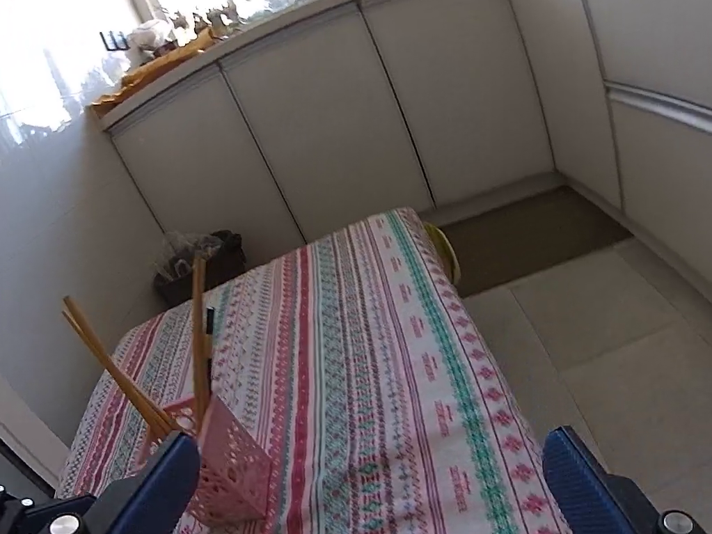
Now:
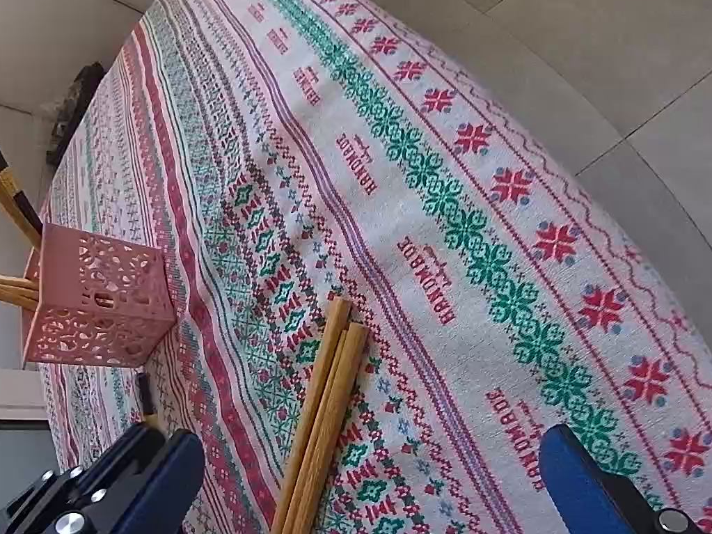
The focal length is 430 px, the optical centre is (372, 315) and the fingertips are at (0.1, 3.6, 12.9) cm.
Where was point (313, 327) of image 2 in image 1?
out of view
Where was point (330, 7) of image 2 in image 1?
[475, 364]
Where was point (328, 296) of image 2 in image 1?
out of view
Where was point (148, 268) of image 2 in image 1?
[253, 465]
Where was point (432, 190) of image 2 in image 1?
[500, 525]
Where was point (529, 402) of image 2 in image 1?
out of view
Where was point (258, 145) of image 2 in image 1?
[393, 441]
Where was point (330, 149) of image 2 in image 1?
[444, 471]
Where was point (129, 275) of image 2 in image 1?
[244, 464]
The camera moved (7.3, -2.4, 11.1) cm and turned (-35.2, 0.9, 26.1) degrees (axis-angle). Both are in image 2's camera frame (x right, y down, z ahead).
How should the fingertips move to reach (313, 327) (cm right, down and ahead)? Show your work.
Same point in image 1: out of view, so can't triangulate
Depth by eye ≈ 19.8 cm
Right of the camera = (x - centre x) · depth / focal length = (313 - 372) · 19.8 / 430 = -2.7 cm
Down from the camera = (y - centre y) · depth / focal length = (327 - 315) · 19.8 / 430 = 0.6 cm
Offset = (right, down, depth) - fingertips = (-2.7, 0.6, 19.8) - (0.1, 3.6, 12.9) = (-2.8, -3.0, 6.9) cm
If I closed now, would that point be between the fingertips? no
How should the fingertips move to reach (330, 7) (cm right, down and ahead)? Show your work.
Same point in image 1: (475, 364)
Lens distortion: too large to triangulate
Depth by eye ≈ 22.3 cm
Right of the camera ≈ -2.7 cm
Down from the camera ≈ -19.8 cm
Offset = (right, down, depth) - fingertips = (-2.7, -19.8, 22.3) - (0.1, 3.6, 12.9) = (-2.8, -23.4, 9.4) cm
If I closed now, would that point be between the fingertips? no
